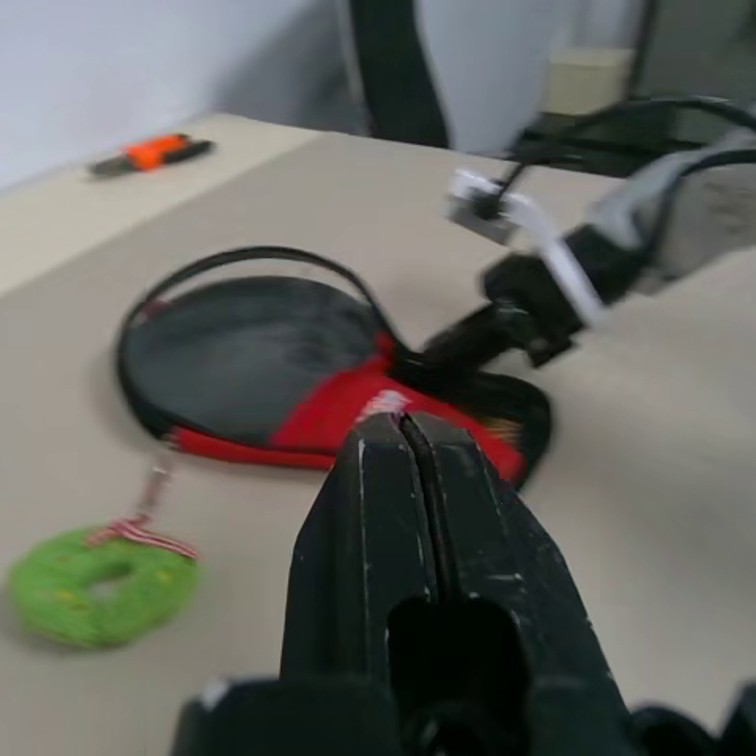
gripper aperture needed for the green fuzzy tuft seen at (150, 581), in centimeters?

Around 4.8 centimeters across.

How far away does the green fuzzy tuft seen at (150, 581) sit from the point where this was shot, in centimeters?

About 26.8 centimeters from the camera.

